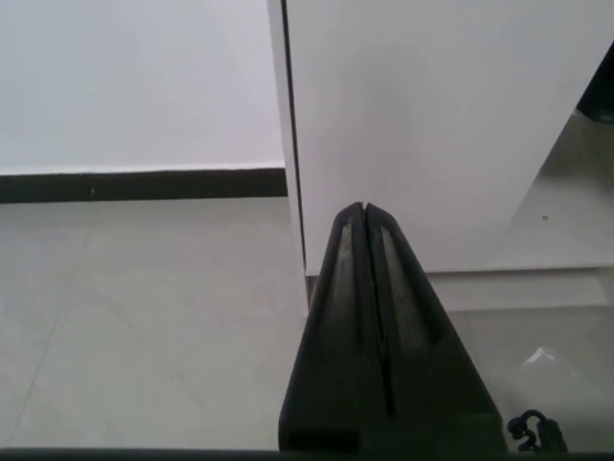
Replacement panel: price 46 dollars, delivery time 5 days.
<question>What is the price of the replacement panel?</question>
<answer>The replacement panel costs 46 dollars.</answer>
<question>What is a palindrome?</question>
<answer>A palindrome is a word or phrase that reads the same forwards and backwards, such as "level".</answer>
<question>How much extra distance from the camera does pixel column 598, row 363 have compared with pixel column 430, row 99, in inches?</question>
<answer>9.1 inches</answer>
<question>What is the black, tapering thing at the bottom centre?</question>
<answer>It looks like the pair of closed fingers of a gripper.</answer>
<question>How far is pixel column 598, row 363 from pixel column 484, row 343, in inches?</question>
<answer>5.9 inches</answer>
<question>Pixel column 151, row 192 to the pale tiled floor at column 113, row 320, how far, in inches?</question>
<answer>7.8 inches</answer>
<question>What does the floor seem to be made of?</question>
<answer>Glossy tiles, perhaps ceramic</answer>
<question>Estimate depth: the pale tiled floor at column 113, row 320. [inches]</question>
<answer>22.5 inches</answer>
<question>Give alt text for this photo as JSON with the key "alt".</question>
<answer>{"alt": "Black gripper fingers pointing toward a white panel above a pale tiled floor"}</answer>
